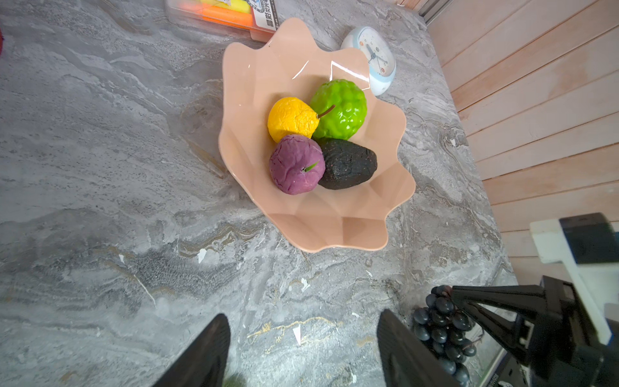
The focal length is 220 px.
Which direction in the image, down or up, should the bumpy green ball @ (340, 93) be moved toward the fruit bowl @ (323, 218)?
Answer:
Down.
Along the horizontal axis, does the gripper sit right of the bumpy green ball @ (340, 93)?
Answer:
No.
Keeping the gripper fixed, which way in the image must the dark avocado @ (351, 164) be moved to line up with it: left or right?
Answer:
Left.
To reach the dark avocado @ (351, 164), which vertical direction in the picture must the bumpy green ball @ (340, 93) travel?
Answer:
Down.
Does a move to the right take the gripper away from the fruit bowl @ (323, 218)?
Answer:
No.
